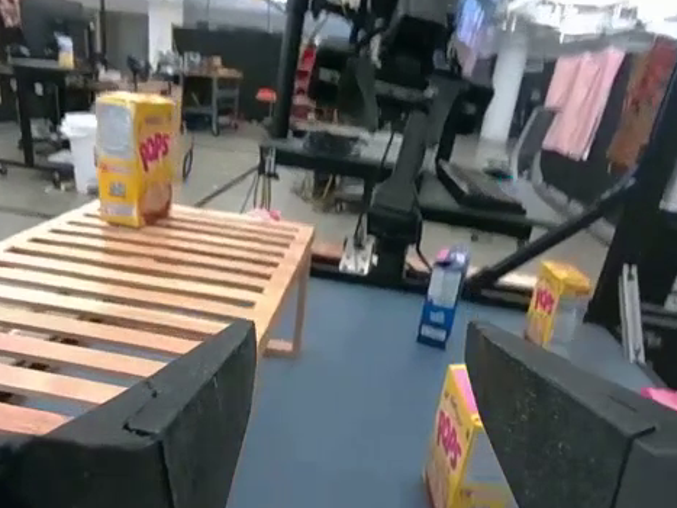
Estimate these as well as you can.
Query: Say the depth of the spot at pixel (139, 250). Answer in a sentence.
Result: The camera is separated from the spot at pixel (139, 250) by 0.408 meters.
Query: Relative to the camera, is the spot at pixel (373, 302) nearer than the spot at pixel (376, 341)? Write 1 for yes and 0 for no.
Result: 0
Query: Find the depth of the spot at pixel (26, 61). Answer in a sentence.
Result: Judging by eye, the spot at pixel (26, 61) is 3.571 meters from the camera.
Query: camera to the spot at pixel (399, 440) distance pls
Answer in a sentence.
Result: The spot at pixel (399, 440) lies at roughly 0.475 meters from the camera.
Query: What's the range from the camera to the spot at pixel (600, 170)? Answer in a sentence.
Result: The z-distance from the camera to the spot at pixel (600, 170) is 4.848 meters.
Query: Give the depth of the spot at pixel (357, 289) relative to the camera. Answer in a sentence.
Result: The spot at pixel (357, 289) appears at a camera distance of 0.792 meters.
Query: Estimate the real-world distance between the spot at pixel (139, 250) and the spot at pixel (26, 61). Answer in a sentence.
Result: The spot at pixel (139, 250) and the spot at pixel (26, 61) sit about 4.177 meters from each other.
